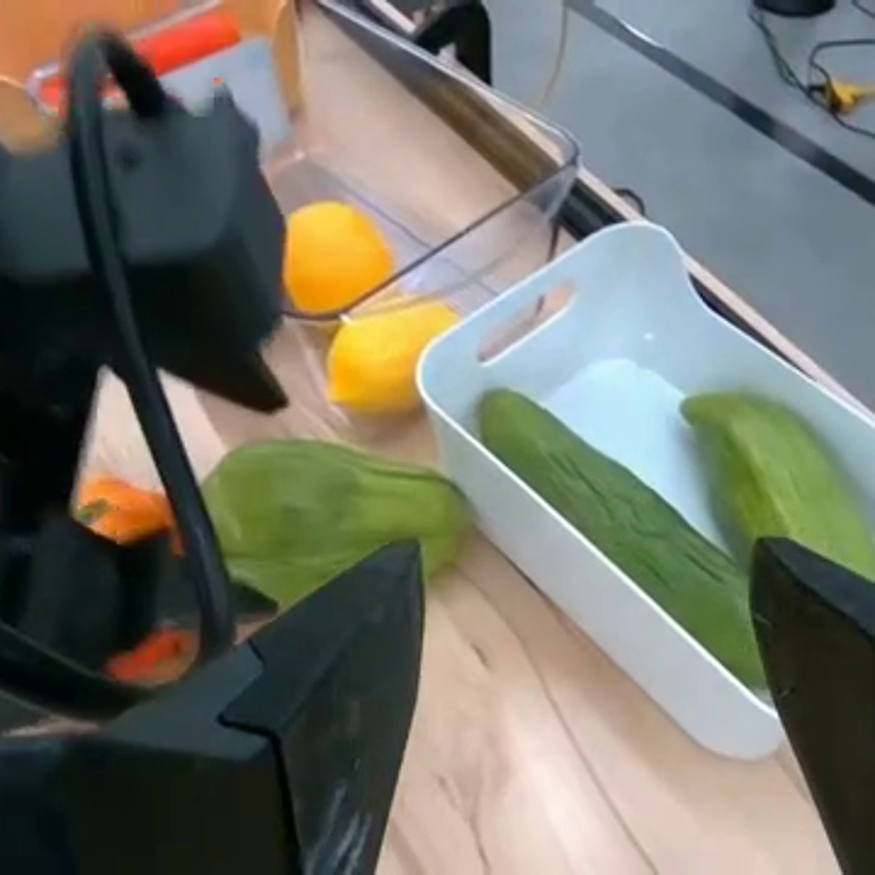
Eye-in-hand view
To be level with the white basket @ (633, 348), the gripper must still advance 29 centimetres.
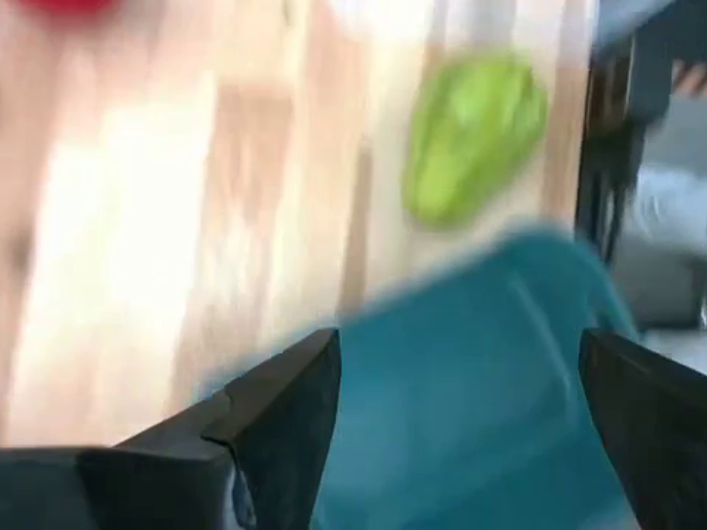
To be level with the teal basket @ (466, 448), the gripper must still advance 14 centimetres.
